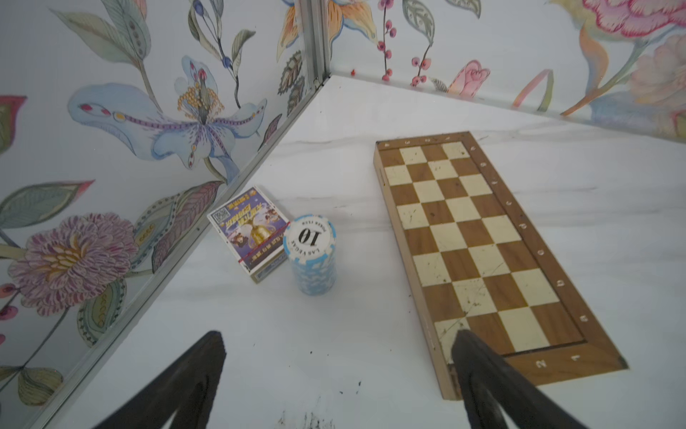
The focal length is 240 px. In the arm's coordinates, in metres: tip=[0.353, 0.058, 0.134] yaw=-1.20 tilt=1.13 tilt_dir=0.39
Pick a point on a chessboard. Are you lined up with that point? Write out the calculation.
Chessboard: pixel (491, 285)
Spot straight below the gripper: (343, 375)
Gap right in the image ≈ 0.119 m
Gap up in the image ≈ 0.054 m
Image right, in the arm's axes = (cos(yaw), sin(yaw)) = (cos(-1.20), sin(-1.20)) = (0.362, -0.932)
Image up, in the arm's axes = (-sin(yaw), cos(yaw)) = (0.932, 0.362)
Move = gap right × image right + gap up × image up = 0.119 × (0.362, -0.932) + 0.054 × (0.932, 0.362) = (0.093, -0.091) m
New position = tip + move = (0.353, 0.058) + (0.093, -0.091) = (0.446, -0.033) m
Distance to move = √(0.093² + (-0.091)²) = 0.130 m
Lined up (within 0.02 m)? 0.130 ≥ 0.02, so no
